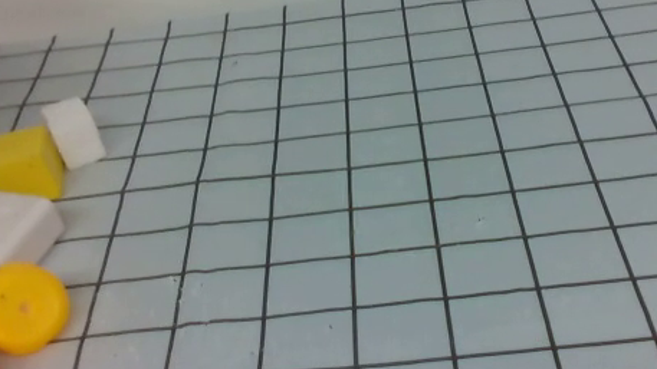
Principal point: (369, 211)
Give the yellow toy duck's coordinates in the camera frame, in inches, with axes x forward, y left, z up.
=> 17.7, 7.1, -1.9
